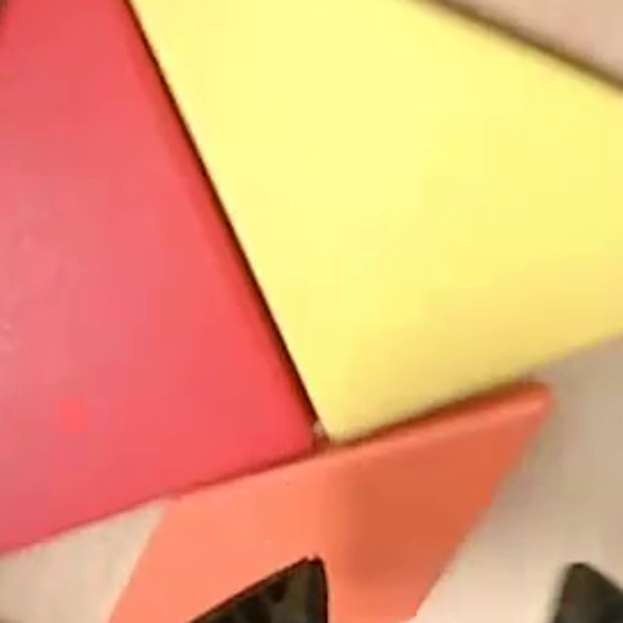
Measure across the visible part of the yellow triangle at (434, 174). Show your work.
Actual span ≈ 4.8 cm
Edges: (320, 423), (499, 34)
Span in the image = √((499 − 320)² + (423 − 34)²) = 428 px
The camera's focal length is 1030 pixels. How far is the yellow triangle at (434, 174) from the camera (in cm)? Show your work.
Distance from the camera = focal length × actual span ÷ span in the image = 1030 × 4.8 ÷ 428 = 11.6 cm
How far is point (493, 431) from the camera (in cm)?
12.5
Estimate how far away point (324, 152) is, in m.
0.11
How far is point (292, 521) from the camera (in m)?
0.13
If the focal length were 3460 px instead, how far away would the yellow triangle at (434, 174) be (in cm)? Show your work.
Distance from the camera = focal length × actual span ÷ span in the image = 3460 × 4.8 ÷ 428 = 38.8 cm
